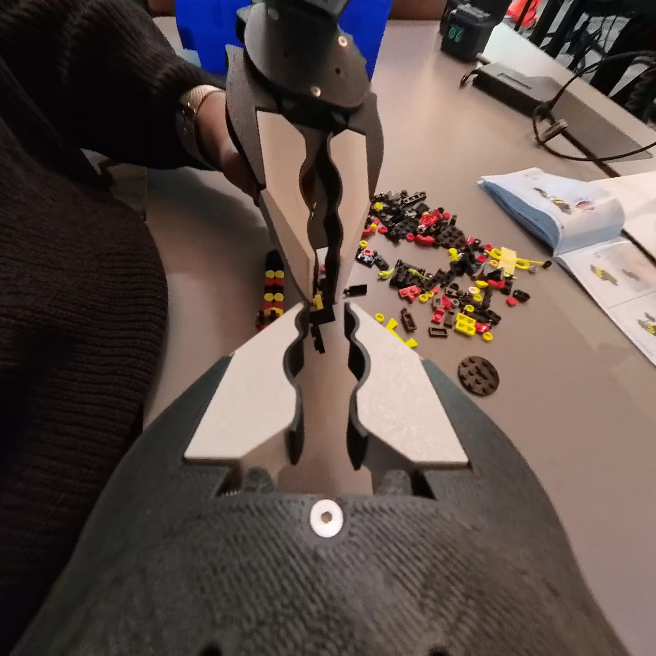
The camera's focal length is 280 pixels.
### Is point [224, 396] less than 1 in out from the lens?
No.

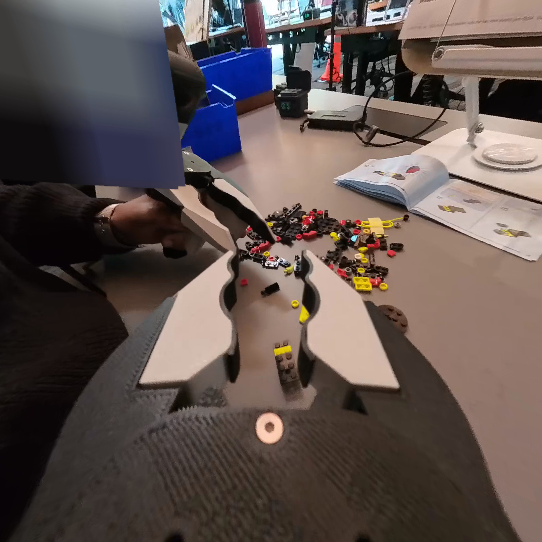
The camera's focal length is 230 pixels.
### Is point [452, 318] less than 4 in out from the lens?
No.

